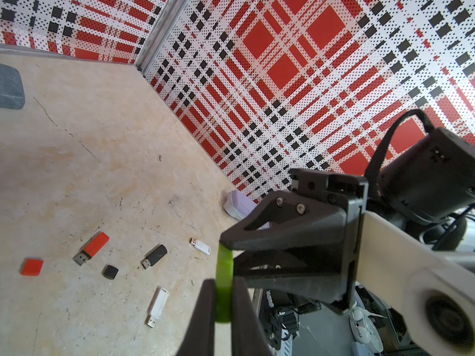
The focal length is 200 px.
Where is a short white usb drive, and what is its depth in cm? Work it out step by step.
Pixel: (194, 241)
Opposite edges: (190, 239), (210, 252)
Span in the image = sqrt((210 - 190)^2 + (252 - 239)^2) = 24 px
True span: about 5.5 cm
Depth = focal length * true span / span in the image = 200 * 5.5 / 24 = 45.8 cm
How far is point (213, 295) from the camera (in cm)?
8.2
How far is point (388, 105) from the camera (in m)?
0.56
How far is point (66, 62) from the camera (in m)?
0.47
